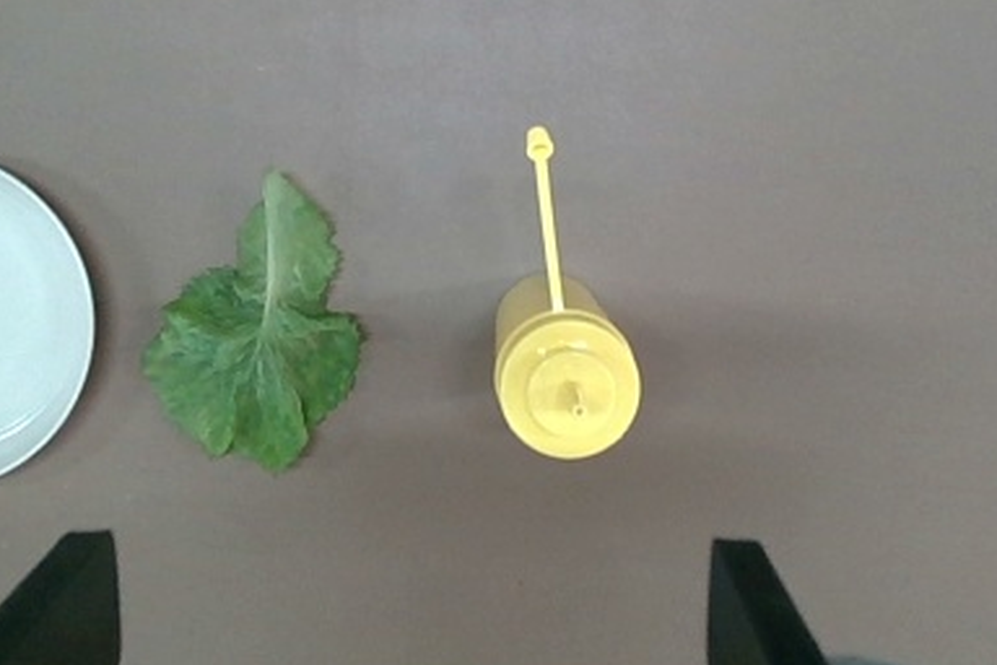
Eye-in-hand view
Compared with the fingertips, the yellow bottle sits off to the side by 4.6 centimeters right.
Seen from the camera, the yellow bottle lies at a depth of 42.2 centimeters.
